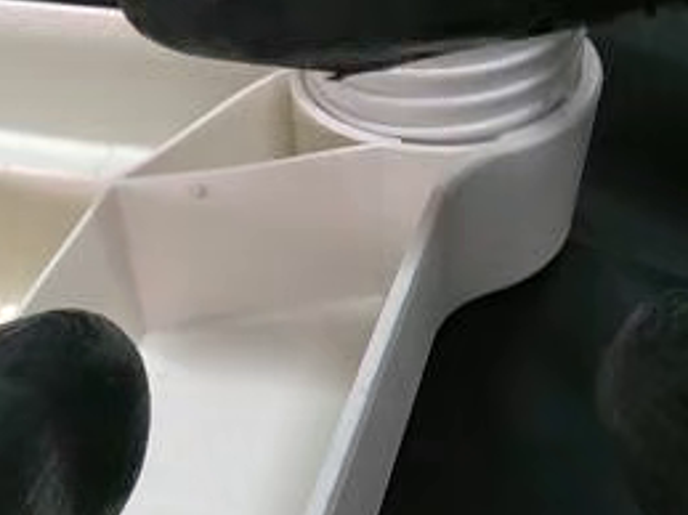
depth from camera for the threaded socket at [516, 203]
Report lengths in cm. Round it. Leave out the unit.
19
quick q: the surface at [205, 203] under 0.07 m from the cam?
No.
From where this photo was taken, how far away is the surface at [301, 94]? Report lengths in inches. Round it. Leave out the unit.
7
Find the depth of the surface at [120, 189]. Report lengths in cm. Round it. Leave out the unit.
18
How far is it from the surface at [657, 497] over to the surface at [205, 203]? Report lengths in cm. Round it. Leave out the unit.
11
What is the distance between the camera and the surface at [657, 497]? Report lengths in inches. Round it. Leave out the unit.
4
